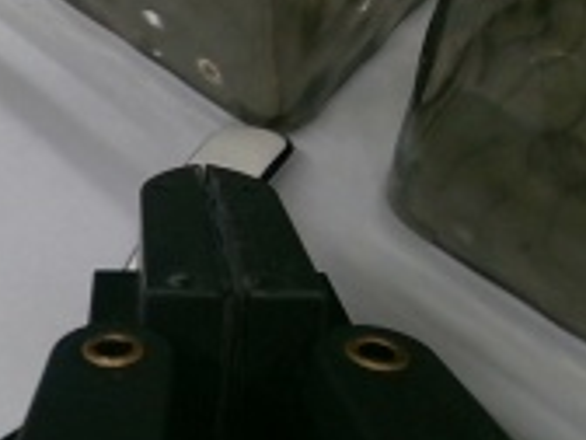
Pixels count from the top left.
From the viewpoint of this photo, the surface at (x=92, y=413) is 6.2cm away.
From where the picture was taken, the surface at (x=183, y=61) is about 15.8cm away.
Measured in 3D, the distance from the knife at (x=249, y=151) to the surface at (x=92, y=413) is 10.1cm.
Going straight from the surface at (x=183, y=61) to the surface at (x=165, y=144) covers 1.8cm.
